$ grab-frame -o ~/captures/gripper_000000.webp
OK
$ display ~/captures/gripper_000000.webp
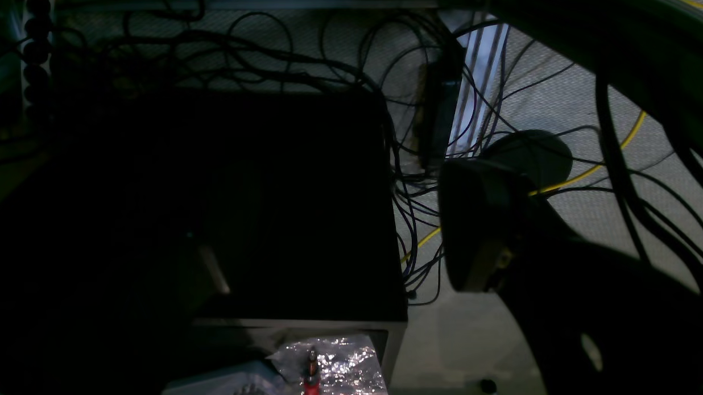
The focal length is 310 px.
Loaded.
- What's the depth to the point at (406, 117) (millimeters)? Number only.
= 604
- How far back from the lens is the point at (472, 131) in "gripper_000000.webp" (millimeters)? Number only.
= 605
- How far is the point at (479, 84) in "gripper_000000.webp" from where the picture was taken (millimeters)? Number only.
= 556
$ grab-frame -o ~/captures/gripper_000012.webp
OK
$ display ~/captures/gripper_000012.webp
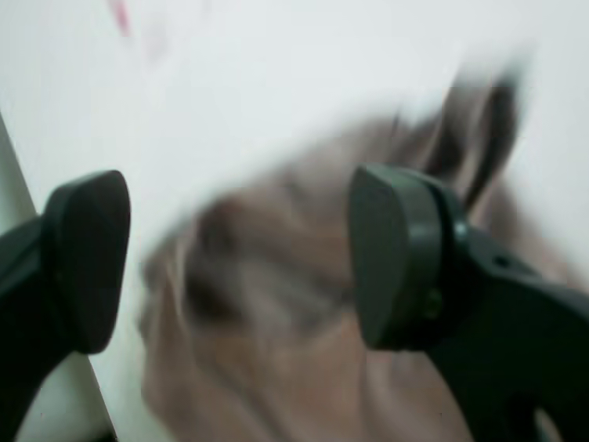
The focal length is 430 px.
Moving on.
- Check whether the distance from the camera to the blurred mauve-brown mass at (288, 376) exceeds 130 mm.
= Yes.
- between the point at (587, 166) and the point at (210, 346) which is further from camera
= point at (210, 346)
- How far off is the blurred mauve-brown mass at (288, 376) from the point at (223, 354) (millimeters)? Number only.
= 41
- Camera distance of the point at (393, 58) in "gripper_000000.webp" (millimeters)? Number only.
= 543
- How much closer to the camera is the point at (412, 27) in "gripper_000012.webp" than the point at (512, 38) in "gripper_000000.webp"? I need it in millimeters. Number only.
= 318
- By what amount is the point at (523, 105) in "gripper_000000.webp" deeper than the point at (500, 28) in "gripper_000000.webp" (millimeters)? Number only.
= 78
